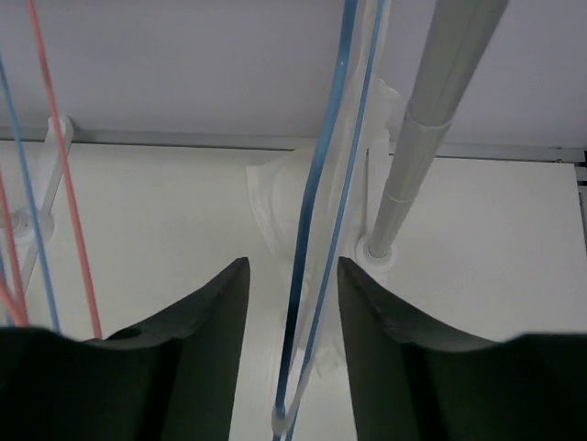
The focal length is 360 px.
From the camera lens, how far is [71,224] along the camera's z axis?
0.546 m

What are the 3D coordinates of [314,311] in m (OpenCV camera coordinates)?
(0.026, 0.115, 0.477)

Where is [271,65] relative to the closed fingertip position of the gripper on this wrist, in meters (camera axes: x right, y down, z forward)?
(-0.026, -0.204, 0.269)

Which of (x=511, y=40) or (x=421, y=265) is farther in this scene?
(x=421, y=265)

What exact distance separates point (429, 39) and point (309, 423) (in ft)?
1.458

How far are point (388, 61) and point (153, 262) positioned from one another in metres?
0.408

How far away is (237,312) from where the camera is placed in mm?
124

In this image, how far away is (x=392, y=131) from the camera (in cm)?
52.1

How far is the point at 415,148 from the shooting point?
182mm

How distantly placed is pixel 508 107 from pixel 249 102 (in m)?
0.337

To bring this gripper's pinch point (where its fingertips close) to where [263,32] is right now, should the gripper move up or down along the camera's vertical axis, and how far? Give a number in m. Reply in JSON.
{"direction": "up", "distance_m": 0.219}

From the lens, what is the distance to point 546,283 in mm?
464

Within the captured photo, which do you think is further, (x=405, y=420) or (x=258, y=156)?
(x=258, y=156)

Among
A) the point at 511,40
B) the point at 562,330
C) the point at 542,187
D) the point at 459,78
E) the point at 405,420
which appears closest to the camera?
the point at 405,420

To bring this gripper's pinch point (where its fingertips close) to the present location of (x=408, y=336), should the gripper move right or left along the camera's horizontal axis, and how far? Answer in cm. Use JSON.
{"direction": "right", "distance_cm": 2.4}

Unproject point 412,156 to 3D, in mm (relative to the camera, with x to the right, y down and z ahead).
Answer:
(63, -37, 192)

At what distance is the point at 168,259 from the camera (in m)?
0.518

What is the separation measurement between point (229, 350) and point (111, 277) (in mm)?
477

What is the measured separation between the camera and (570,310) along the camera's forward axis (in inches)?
17.82

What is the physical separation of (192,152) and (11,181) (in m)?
0.301

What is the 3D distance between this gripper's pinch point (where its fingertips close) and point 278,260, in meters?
0.355

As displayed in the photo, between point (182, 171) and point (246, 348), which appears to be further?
point (182, 171)

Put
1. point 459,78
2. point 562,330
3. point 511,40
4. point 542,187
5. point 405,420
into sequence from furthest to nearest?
point 542,187 → point 562,330 → point 511,40 → point 459,78 → point 405,420

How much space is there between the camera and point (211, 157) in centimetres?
55.9

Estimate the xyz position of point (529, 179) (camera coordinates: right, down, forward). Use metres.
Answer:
(0.336, -0.065, 0.506)

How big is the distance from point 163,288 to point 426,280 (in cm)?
36.4

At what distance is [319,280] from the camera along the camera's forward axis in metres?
0.488
